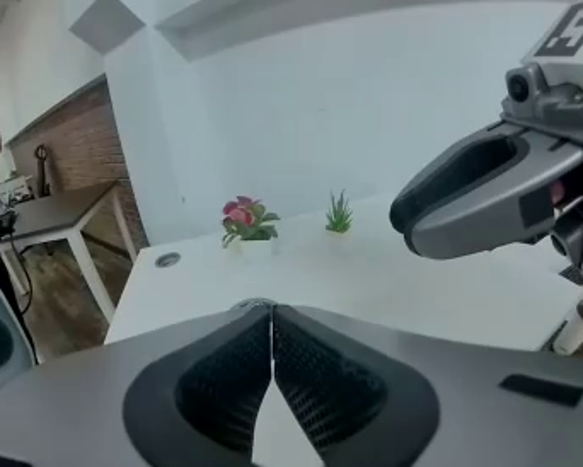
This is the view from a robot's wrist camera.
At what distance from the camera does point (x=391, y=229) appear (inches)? 24.7 in
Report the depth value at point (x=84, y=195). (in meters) 1.328 m
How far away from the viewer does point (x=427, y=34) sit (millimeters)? 562 mm
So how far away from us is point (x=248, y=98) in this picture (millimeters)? 881 mm
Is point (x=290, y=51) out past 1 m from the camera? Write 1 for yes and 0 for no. 0
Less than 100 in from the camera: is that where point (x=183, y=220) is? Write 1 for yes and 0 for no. 1
